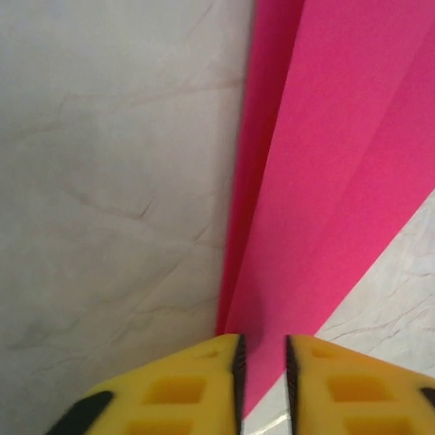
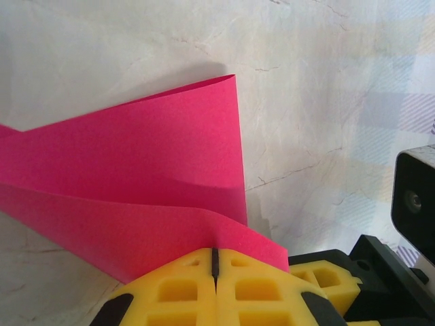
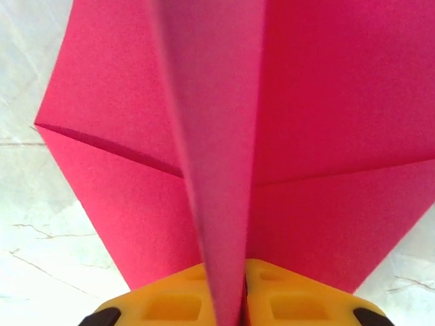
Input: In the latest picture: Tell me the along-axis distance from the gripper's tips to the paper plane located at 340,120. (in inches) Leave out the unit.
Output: 0.3
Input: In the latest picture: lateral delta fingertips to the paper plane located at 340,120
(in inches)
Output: right by 1.0
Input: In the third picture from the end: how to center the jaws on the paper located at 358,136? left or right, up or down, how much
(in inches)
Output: right by 1.2, then up by 1.8
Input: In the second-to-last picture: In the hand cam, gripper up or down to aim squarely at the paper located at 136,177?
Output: up
